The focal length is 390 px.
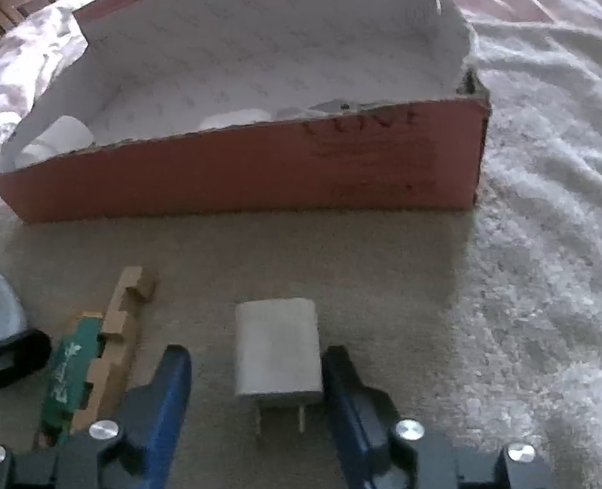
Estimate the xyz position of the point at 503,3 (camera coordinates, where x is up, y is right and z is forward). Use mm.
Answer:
(228, 201, 278)

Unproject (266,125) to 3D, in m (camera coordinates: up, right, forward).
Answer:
(0.041, -0.011, 0.128)

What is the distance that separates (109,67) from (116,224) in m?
0.192

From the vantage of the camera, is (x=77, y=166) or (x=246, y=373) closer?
(x=246, y=373)

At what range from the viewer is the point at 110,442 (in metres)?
0.066

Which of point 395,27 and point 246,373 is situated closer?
point 246,373

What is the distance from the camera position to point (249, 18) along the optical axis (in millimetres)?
248

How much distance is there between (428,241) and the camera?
0.473 ft

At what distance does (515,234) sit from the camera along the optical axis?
13.7cm

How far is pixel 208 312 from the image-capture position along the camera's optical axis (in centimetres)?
14.5

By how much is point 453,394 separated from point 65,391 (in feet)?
0.459

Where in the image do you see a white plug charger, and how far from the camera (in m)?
(278, 356), 0.104 m

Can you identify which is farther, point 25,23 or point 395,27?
point 25,23

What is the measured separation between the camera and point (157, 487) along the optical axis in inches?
2.62

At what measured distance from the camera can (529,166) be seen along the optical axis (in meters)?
0.156

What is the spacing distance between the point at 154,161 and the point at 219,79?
0.142 meters

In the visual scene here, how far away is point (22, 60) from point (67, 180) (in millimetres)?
566

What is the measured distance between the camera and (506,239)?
13.7 centimetres

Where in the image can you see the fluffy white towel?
(584, 268)
